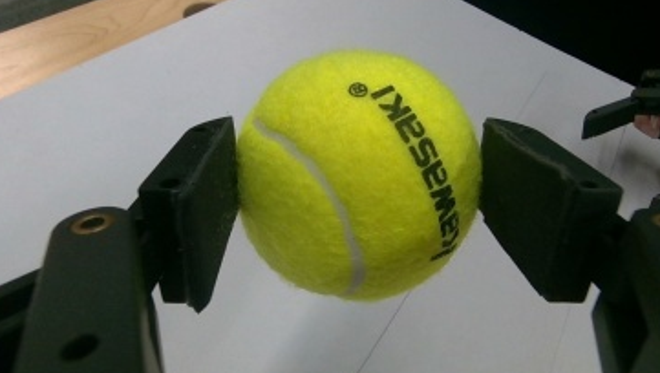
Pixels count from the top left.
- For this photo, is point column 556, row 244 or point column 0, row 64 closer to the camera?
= point column 556, row 244
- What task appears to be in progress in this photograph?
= A gripper is grasping a tennis ball between its two jaws.
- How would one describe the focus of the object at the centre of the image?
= Reasonably sharp, with legible lettering.
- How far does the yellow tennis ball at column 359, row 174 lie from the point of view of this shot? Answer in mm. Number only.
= 81
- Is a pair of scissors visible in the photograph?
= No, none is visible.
